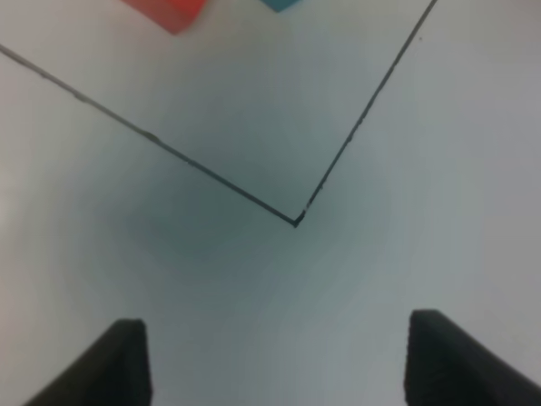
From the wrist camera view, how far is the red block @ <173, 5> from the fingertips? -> About 0.168 m.
